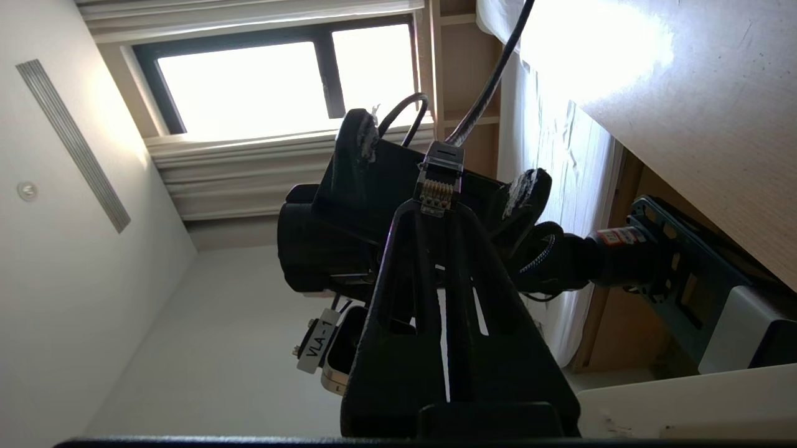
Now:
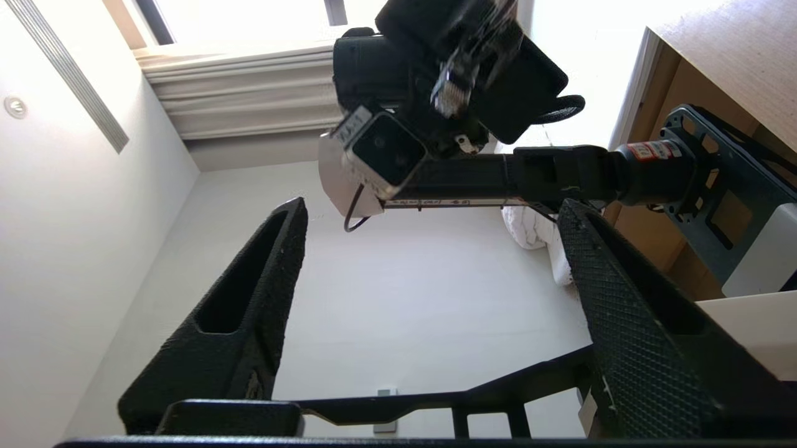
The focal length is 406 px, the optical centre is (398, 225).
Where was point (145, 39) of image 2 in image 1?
[158, 129]
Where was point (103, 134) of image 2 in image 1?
[107, 215]
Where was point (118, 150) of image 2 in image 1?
[119, 230]
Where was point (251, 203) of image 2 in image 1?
[245, 282]
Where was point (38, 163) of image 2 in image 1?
[40, 243]
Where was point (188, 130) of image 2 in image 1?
[189, 212]
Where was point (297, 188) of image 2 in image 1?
hidden
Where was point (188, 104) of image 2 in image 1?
[191, 187]
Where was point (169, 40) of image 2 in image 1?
[180, 130]
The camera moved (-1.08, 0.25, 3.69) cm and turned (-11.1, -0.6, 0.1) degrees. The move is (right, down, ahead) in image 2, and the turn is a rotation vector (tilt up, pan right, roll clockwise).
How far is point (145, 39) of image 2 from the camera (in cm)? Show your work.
In image 1: (158, 129)
Lens distortion: small
With the camera's turn undone = (158, 129) rotated by (11.1, 0.6, -0.1) degrees = (147, 42)
Shift in y = 42 - 39 = 3 px, too small to triangulate
Estimated depth ≈ 238.4 cm
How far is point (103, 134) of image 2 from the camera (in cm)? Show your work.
In image 1: (107, 215)
Lens distortion: small
With the camera's turn undone = (107, 215) rotated by (11.1, 0.6, -0.1) degrees = (107, 136)
Shift in x = 107 - 103 = 4 px, too small to triangulate
Estimated depth ≈ 201.9 cm
